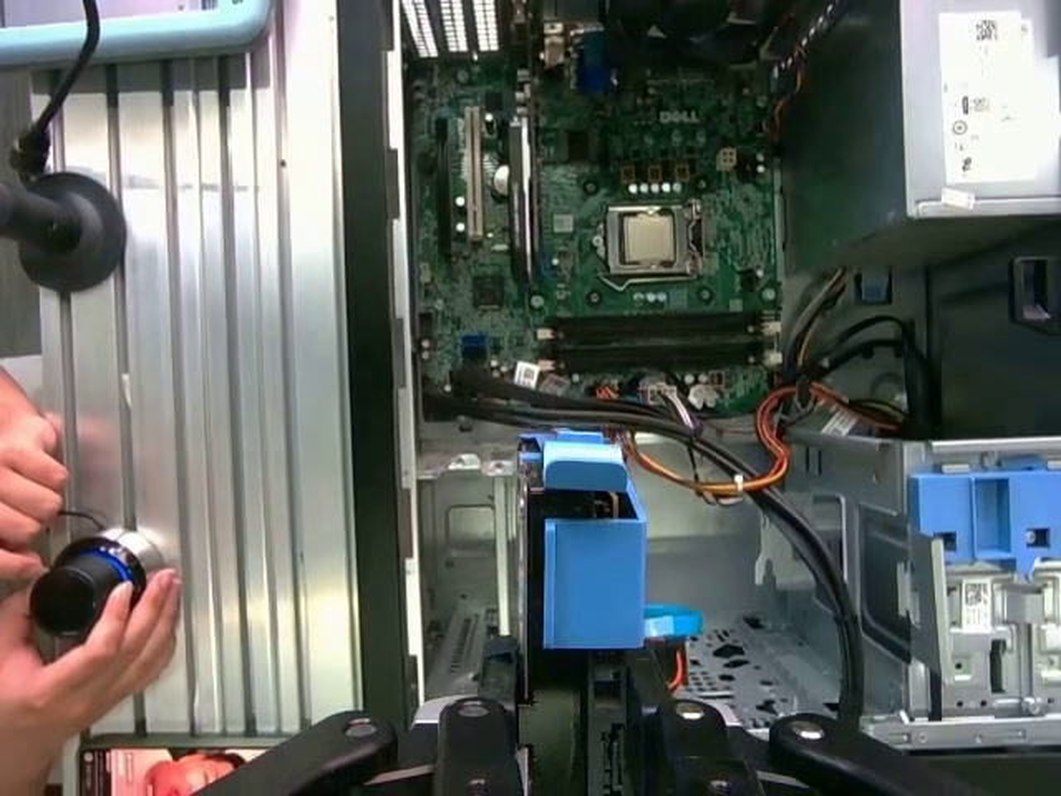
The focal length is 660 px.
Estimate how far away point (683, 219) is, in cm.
43.6
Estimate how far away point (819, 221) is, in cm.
39.6
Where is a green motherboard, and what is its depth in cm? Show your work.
Pixel: (654, 208)
Endpoints: (595, 92), (595, 383)
Span in pixels = 383 - 92 = 291 px
Physical span ≈ 19.7 cm
Depth = focal length · physical span / span in pixels = 660 · 19.7 / 291 = 44.7 cm
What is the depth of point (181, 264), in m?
0.460
